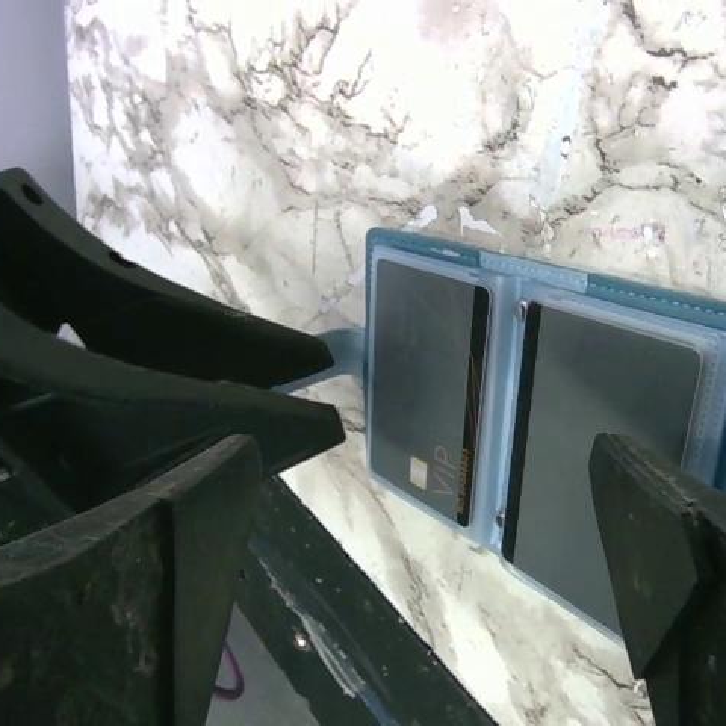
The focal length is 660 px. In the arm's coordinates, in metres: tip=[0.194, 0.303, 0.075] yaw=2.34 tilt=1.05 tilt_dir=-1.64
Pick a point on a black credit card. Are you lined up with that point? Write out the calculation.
Black credit card: pixel (430, 309)
Where the gripper would land if lowered straight down: (572, 410)
Error right in the image ≈ -0.058 m
Error up in the image ≈ 0.025 m
Image right, in the arm's axes = (cos(yaw), sin(yaw)) = (cos(2.34), sin(2.34)) = (-0.696, 0.718)
Image up, in the arm's axes = (-sin(yaw), cos(yaw)) = (-0.718, -0.696)
Move = error right × image right + error up × image up = -0.058 × (-0.696, 0.718) + 0.025 × (-0.718, -0.696) = (0.022, -0.059) m
New position = tip + move = (0.194, 0.303) + (0.022, -0.059) = (0.216, 0.244) m
Distance to move = √(0.022² + (-0.059)²) = 0.063 m
Lined up (within 0.02 m)? 0.063 ≥ 0.02, so no
